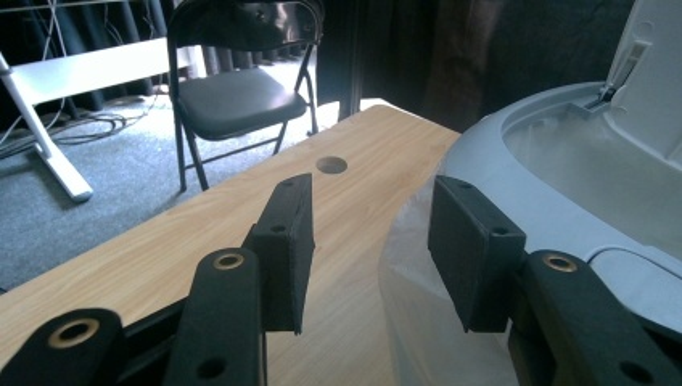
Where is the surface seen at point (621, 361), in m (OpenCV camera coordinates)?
(0.039, 0.023, 0.048)

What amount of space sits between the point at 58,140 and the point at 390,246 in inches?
79.38

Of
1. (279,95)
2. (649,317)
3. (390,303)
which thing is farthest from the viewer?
(279,95)

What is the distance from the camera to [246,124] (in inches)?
39.89

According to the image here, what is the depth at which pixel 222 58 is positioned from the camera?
202.6 centimetres

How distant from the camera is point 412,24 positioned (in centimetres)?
150.8

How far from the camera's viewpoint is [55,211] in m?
1.281

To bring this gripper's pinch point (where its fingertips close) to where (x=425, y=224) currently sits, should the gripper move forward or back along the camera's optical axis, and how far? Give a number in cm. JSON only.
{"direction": "forward", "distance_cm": 2.7}

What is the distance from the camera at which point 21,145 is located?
151.3 centimetres

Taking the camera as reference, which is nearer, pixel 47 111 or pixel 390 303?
pixel 390 303

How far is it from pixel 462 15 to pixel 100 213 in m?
1.569

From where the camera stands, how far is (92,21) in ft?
5.135

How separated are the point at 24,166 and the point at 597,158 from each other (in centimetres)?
196.0

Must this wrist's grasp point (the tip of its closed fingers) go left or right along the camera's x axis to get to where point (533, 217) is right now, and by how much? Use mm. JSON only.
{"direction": "right", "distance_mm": 50}

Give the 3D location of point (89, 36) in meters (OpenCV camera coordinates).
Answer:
(-1.151, -0.720, 1.582)

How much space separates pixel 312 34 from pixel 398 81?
795mm

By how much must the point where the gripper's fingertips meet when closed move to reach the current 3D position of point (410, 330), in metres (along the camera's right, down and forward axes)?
(0.017, 0.045, 0.020)

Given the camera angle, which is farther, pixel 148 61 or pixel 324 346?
pixel 148 61

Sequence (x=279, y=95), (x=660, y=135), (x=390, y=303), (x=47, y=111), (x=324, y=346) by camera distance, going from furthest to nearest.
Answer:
(x=47, y=111)
(x=279, y=95)
(x=324, y=346)
(x=660, y=135)
(x=390, y=303)

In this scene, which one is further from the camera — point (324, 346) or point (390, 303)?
point (324, 346)

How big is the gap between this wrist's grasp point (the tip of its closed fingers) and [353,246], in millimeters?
318

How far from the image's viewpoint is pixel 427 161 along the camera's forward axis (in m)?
0.582

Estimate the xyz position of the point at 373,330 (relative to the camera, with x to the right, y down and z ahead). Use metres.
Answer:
(0.032, 0.135, 0.342)

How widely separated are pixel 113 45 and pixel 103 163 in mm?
608

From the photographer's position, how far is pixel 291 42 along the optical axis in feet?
3.142

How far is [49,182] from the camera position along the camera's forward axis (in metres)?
1.404

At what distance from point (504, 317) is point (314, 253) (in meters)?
0.346
